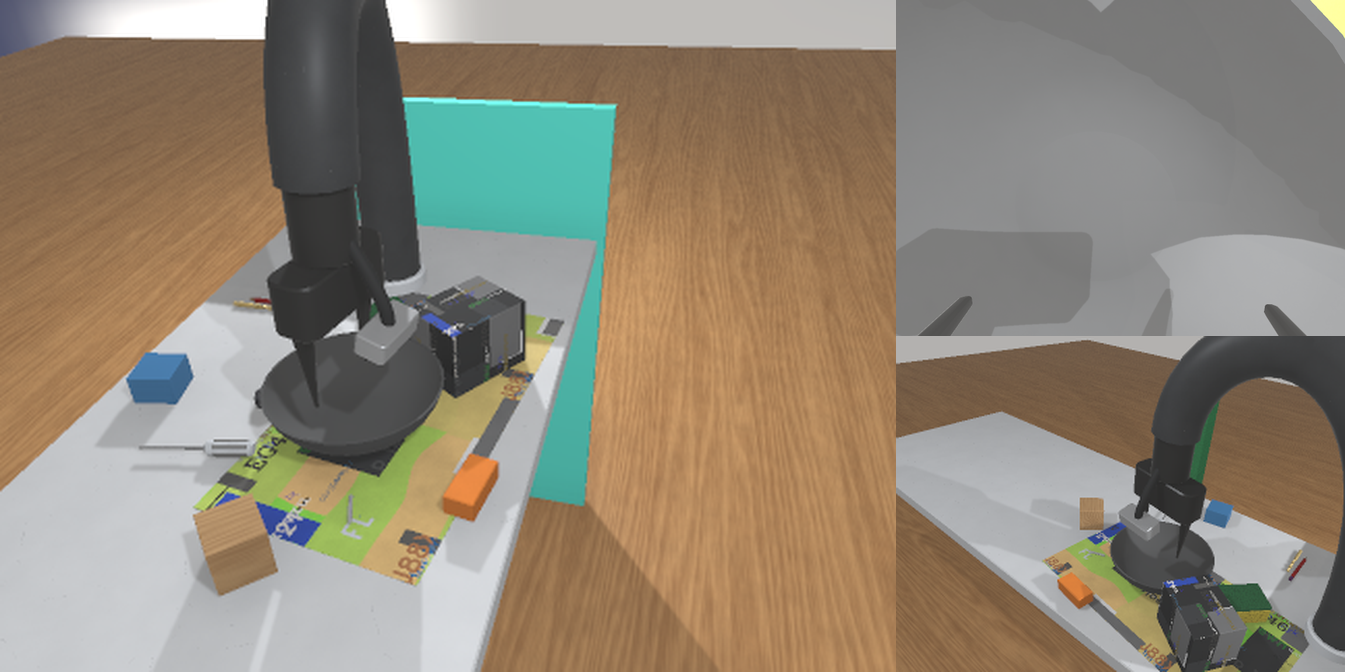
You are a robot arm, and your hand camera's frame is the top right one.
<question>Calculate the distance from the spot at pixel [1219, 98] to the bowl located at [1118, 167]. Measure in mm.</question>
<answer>It comes to 52 millimeters.</answer>
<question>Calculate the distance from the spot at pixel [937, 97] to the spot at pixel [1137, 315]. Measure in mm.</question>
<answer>It comes to 134 millimeters.</answer>
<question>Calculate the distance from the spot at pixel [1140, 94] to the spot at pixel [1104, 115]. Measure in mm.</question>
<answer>It comes to 18 millimeters.</answer>
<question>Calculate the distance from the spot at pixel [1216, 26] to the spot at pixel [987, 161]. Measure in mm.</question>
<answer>It comes to 106 millimeters.</answer>
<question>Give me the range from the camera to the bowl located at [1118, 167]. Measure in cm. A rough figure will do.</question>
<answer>The camera is 13 centimeters from the bowl located at [1118, 167].</answer>
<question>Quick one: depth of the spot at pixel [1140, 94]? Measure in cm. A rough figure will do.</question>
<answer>It's about 11 centimeters away.</answer>
